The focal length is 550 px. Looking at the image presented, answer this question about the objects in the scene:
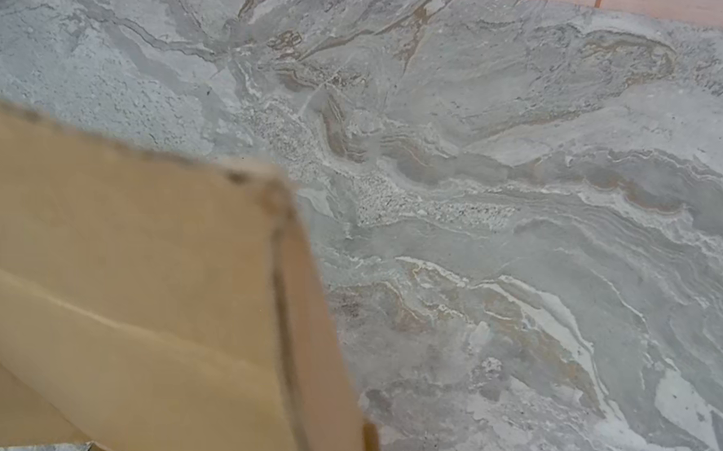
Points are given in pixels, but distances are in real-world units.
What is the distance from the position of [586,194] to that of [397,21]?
17.2cm

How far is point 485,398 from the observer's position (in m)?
0.266

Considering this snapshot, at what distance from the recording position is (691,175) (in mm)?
305

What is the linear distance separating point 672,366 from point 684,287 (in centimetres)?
4.0

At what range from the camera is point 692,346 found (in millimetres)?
262

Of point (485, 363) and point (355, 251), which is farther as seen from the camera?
point (355, 251)

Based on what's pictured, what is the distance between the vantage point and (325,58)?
1.279 feet

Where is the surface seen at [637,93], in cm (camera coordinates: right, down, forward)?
(16.0, -7.0, 33.4)

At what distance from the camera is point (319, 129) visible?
363mm

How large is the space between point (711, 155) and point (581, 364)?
0.134 m

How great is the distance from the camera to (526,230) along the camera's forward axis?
0.306 meters

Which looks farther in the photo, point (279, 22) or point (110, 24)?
point (110, 24)

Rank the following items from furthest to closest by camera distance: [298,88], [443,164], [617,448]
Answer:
[298,88], [443,164], [617,448]

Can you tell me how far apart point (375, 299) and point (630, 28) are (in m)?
0.224

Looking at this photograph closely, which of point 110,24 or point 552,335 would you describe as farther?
point 110,24

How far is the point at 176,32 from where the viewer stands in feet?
1.404

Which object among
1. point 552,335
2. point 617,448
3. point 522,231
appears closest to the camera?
point 617,448

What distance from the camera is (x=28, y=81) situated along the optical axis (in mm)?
433

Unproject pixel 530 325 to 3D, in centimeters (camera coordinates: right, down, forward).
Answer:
(8.6, 4.9, 28.0)

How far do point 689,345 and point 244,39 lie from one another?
1.102 feet

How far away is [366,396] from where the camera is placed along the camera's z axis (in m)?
0.275

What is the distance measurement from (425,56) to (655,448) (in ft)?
0.839

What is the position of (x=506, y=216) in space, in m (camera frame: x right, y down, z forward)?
(0.080, -0.003, 0.312)
